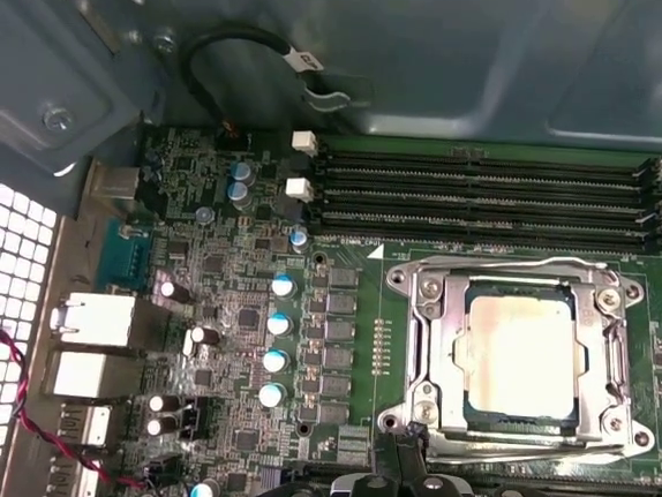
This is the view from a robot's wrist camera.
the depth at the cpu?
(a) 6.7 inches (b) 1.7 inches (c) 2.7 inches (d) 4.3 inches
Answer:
a
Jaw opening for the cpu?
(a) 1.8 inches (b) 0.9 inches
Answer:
a
